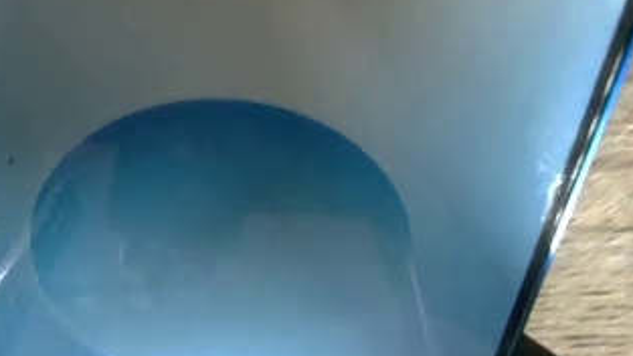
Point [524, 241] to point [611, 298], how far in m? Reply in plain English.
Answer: That's roughly 0.035m.
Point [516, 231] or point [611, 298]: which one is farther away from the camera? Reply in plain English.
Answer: Looks like point [611, 298].
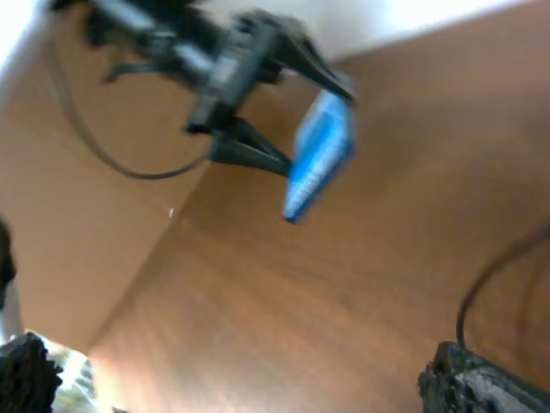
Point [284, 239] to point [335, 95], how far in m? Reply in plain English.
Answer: That's roughly 0.292m.
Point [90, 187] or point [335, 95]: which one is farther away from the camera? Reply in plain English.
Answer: Looks like point [90, 187].
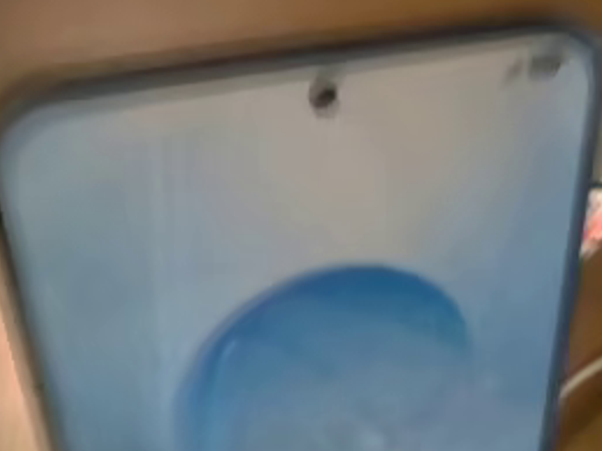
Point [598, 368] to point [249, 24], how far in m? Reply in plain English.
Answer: That's roughly 0.560m.
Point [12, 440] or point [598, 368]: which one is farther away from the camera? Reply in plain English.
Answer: Looks like point [598, 368].
